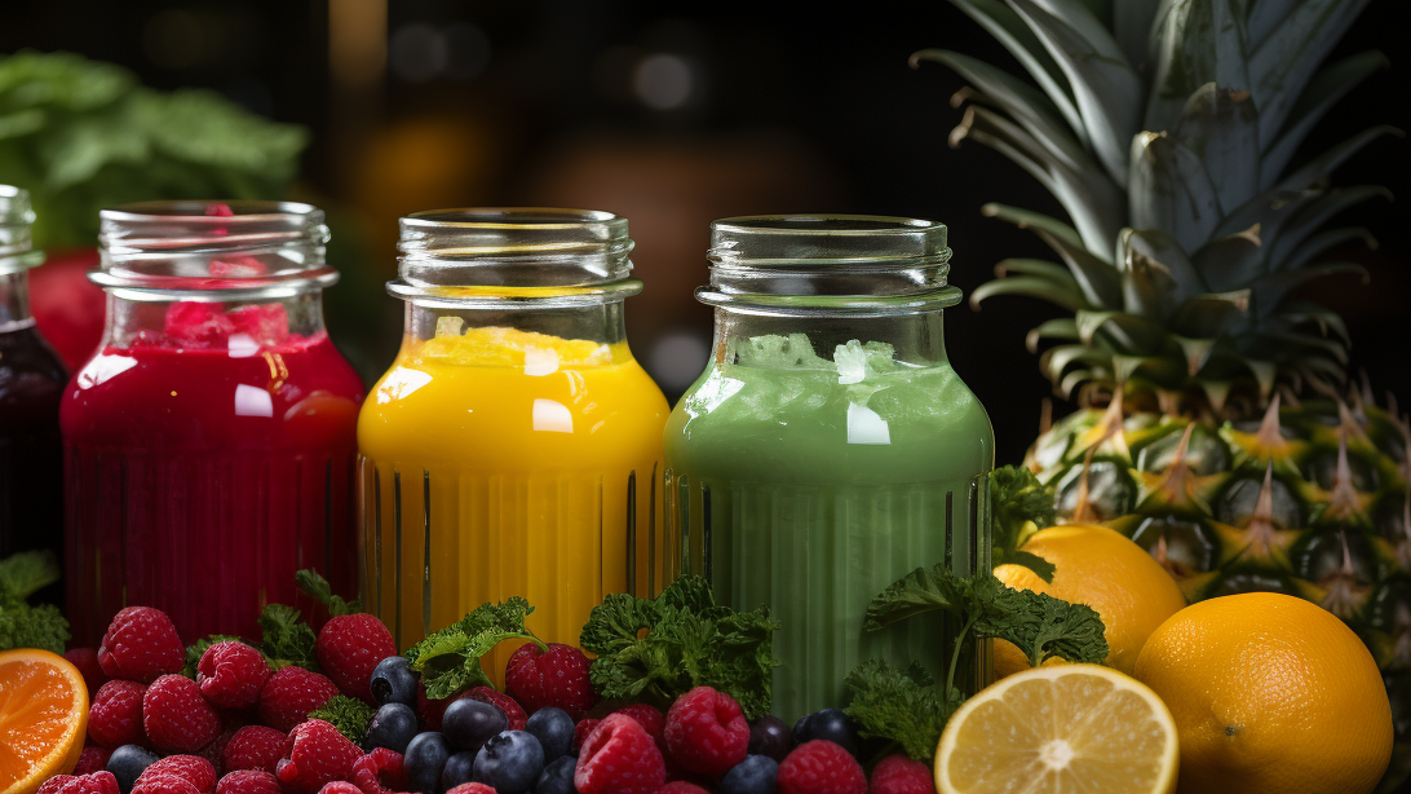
[request] From the camera's point of view, is the whole lemon at (1268, 713) more than 1500 millimetres away? Reply YES or NO.
[reply] NO
[request] Which has the lower depth value, the glass jar at (828, 440) or the surface at (1348, 548)?
[reply] the glass jar at (828, 440)
[request] Assess if the surface at (1392, 181) is at a larger distance from the camera than the surface at (233, 705). Reply YES or NO.
[reply] YES
[request] How far is the glass jar at (828, 440) to the yellow juice jar at (511, 424)? Give it in mm. Don't use digits.
[reply] eighty-seven millimetres
[request] the depth at the yellow juice jar at (511, 424)? Give it in mm. Don't use digits.
[reply] six hundred thirty-four millimetres
[request] Determine the distance from the whole lemon at (1268, 713) to the surface at (1392, 181). Give it in mm. Don't use digits.
[reply] four hundred thirty-six millimetres
[request] Find the real distance, not the image one, between the surface at (1348, 548) and the surface at (233, 705). Give it in mm. Don't use digits.
[reply] three hundred thirty-seven millimetres
[request] what is distance of the surface at (587, 301) to the camera
Give it in mm. Don't use digits.
[reply] six hundred forty-eight millimetres
